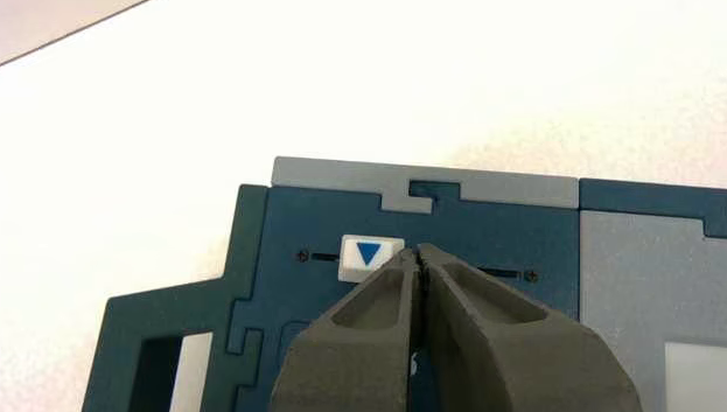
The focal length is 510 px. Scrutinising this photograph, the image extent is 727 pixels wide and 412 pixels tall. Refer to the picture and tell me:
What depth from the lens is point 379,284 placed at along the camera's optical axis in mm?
109

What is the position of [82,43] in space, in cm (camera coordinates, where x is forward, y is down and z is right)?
(30.3, -9.8, -16.8)

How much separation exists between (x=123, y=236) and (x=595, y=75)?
0.262 m

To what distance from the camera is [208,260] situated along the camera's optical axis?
0.853 ft

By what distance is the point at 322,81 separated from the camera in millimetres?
277

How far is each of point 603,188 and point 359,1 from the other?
0.189 m

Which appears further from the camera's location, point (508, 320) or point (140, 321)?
point (140, 321)

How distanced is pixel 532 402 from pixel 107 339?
139 millimetres

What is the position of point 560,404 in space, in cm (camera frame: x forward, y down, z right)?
(7.0, 2.8, 2.7)

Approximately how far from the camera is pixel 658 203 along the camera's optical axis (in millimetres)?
153

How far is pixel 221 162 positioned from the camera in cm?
27.2

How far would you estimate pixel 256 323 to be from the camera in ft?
0.519

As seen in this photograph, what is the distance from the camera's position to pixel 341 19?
0.285 m

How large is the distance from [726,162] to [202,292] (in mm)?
246

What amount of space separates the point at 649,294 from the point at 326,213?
10.1 cm

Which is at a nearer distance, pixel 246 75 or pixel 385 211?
pixel 385 211

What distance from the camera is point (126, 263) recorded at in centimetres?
26.5

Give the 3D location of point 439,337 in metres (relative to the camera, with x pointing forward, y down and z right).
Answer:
(0.119, 0.031, 0.018)

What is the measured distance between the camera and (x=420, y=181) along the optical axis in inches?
6.41

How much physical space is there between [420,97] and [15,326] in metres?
0.238

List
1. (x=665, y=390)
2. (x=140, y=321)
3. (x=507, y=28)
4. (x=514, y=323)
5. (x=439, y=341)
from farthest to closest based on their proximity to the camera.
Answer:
(x=507, y=28) → (x=140, y=321) → (x=665, y=390) → (x=439, y=341) → (x=514, y=323)

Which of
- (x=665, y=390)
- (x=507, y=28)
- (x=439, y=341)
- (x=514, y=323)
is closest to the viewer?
(x=514, y=323)

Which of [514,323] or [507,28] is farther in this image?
[507,28]
